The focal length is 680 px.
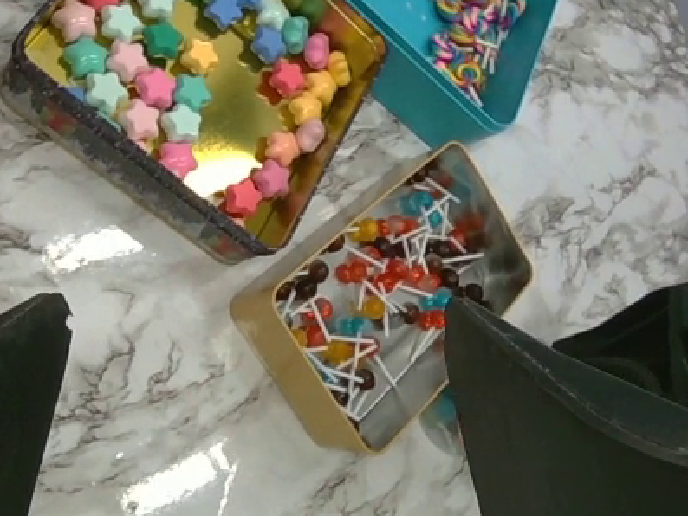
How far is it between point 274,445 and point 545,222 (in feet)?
1.014

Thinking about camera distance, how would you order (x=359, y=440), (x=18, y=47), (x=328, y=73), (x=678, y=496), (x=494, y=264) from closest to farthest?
(x=678, y=496) < (x=18, y=47) < (x=359, y=440) < (x=328, y=73) < (x=494, y=264)

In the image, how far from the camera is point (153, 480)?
1.175 ft

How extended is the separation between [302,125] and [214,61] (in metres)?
0.069

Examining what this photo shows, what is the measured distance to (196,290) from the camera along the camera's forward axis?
389 mm

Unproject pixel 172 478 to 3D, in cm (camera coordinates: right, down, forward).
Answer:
(-9.3, 12.0, 36.5)

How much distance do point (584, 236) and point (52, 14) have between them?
466 mm

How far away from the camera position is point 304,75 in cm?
44.7

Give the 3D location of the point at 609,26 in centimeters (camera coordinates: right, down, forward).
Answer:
(26.5, -23.3, 69.5)

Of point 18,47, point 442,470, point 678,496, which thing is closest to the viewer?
point 678,496

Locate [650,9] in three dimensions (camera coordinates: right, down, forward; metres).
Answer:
(0.330, -0.269, 0.749)

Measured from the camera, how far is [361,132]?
48.1cm

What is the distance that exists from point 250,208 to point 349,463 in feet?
0.565

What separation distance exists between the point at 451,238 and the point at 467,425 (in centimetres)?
36.7

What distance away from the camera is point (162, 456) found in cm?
36.3

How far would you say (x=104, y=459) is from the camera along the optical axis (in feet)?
1.131

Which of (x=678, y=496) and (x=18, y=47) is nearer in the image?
(x=678, y=496)

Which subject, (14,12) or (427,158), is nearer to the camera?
(14,12)

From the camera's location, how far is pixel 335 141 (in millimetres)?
403

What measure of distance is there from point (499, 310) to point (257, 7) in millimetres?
259

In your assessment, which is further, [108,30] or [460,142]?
[460,142]

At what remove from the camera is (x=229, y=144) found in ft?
1.344

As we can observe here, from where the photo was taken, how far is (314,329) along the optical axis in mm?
418
